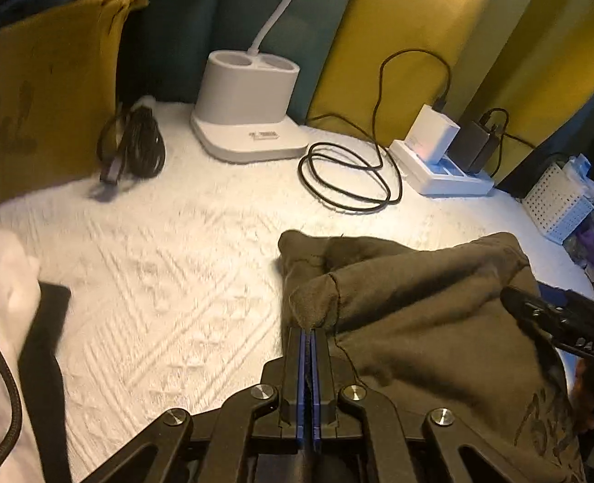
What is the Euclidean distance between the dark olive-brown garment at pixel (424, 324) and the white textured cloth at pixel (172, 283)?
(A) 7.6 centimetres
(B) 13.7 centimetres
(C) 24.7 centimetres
(B) 13.7 centimetres
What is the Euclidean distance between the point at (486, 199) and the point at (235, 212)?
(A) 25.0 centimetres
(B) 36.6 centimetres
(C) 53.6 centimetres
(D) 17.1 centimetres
(B) 36.6 centimetres
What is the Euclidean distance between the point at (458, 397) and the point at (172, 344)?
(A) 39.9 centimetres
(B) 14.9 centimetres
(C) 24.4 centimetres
(B) 14.9 centimetres
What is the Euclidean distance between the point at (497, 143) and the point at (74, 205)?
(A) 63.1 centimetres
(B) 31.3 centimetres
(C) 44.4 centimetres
(C) 44.4 centimetres
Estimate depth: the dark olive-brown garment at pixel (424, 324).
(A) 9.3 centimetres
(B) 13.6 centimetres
(B) 13.6 centimetres
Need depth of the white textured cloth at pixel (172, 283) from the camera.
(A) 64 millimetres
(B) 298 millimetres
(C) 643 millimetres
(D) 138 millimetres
(D) 138 millimetres
